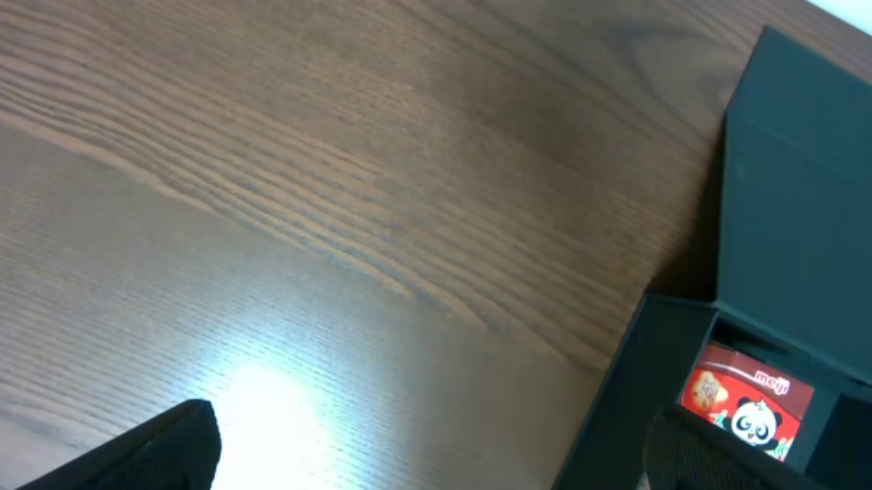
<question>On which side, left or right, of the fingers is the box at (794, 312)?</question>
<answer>Right.</answer>
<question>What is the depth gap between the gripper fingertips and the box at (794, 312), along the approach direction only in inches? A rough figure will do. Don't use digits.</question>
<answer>Eight inches.</answer>
